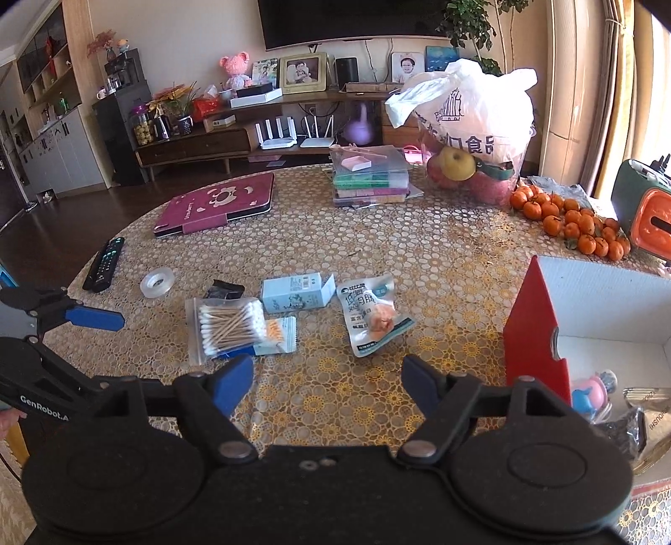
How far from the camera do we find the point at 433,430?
0.206ft

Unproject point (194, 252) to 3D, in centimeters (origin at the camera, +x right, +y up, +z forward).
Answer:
(-23.0, 5.8, 50.0)

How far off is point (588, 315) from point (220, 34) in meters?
2.442

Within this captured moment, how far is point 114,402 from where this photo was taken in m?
0.067

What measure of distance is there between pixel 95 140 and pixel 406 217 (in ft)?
10.610

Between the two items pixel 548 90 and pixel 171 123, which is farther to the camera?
pixel 171 123

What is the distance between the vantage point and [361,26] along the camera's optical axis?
1.330 m

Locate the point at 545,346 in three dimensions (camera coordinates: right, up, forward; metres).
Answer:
(0.163, -0.046, 0.190)

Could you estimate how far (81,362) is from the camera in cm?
34.3

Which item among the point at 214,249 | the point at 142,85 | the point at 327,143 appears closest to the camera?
the point at 214,249

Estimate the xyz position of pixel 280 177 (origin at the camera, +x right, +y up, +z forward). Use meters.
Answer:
(-0.109, 0.246, 0.676)

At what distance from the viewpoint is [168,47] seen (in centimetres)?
166.5

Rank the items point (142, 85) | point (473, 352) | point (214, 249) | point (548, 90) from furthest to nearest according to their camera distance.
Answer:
point (142, 85) > point (548, 90) > point (214, 249) > point (473, 352)

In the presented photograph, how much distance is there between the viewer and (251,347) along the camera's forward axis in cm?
32.1

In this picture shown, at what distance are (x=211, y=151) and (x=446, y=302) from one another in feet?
6.780

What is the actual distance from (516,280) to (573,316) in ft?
0.368

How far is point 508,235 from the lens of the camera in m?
0.435

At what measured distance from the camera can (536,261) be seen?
231mm

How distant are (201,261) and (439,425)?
477 mm

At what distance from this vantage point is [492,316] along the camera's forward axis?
328mm

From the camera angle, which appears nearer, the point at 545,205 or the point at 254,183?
the point at 545,205

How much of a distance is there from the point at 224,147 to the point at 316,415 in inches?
79.88

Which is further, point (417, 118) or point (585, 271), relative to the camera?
point (417, 118)
